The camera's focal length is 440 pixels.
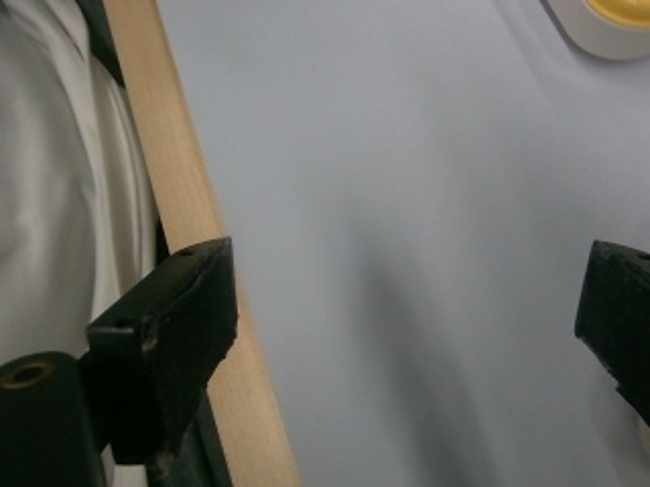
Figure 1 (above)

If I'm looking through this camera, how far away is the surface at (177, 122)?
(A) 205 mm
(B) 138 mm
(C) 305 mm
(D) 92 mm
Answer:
(A)
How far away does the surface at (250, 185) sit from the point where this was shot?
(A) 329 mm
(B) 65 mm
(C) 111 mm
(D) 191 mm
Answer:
(D)
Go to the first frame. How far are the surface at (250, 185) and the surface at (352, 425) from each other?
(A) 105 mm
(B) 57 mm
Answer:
(A)
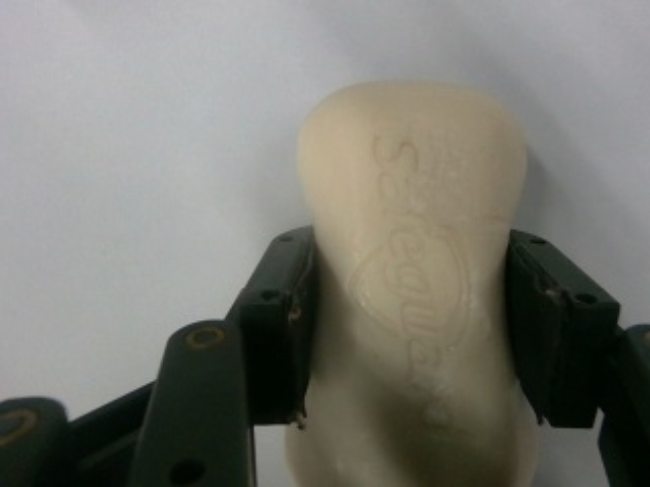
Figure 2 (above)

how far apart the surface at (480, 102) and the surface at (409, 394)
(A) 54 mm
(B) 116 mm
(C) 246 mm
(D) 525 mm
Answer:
(A)
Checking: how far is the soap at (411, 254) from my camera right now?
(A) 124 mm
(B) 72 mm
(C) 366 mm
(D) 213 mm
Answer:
(B)
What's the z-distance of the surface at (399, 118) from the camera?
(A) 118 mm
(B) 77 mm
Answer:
(B)
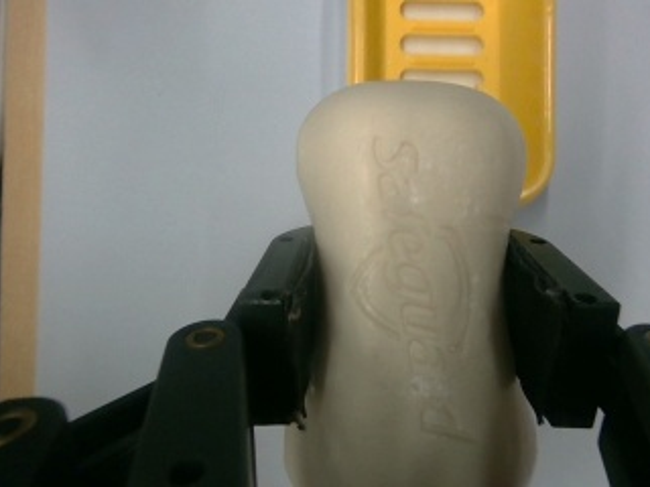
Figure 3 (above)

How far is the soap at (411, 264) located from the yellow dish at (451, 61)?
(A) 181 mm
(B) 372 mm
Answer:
(A)
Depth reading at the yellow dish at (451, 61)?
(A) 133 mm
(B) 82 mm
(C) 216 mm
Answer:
(C)
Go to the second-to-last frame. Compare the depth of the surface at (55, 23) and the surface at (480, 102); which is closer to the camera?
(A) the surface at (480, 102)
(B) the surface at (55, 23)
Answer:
(A)
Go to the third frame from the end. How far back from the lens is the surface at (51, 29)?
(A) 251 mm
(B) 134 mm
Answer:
(A)
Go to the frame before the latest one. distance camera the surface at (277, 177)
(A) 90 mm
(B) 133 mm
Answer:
(B)
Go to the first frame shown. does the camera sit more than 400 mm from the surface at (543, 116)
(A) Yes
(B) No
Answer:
(B)
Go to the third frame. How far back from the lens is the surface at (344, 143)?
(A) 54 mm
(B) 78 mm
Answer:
(B)
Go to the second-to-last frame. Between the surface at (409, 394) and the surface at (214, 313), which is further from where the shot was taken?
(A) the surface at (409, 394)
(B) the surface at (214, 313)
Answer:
(B)
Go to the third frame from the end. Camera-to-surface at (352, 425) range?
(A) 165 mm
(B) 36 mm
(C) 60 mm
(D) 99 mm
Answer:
(A)
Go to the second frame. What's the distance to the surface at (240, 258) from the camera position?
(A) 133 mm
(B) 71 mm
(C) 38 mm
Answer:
(A)
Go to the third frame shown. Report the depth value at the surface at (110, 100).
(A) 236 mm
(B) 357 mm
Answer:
(A)
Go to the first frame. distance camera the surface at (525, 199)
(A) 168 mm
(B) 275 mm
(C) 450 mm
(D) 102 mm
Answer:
(A)
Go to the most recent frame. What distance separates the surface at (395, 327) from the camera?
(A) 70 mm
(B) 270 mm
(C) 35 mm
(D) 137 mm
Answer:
(A)
